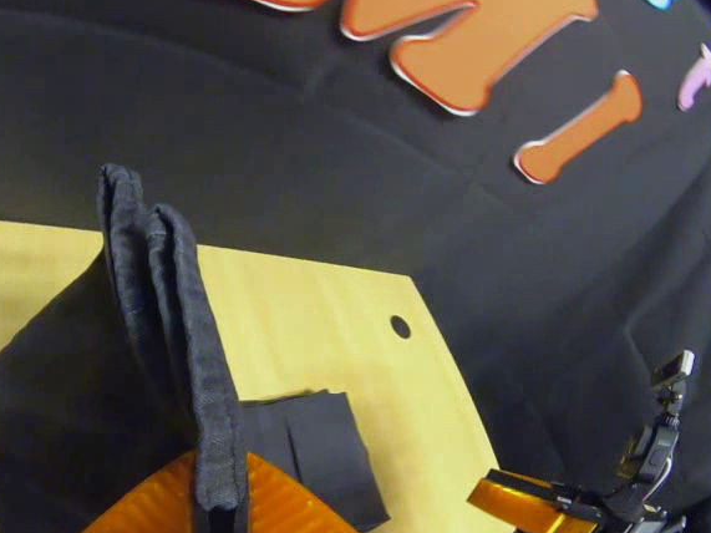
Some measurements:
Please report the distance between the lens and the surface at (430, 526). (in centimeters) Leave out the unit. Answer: 44.4
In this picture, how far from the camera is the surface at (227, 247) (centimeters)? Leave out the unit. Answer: 50.2
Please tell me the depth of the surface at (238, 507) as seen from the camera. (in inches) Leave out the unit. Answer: 3.5
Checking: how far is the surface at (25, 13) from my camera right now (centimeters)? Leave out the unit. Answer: 14.9
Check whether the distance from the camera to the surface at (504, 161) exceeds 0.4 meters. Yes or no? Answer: yes
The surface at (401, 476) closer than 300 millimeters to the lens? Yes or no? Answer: no
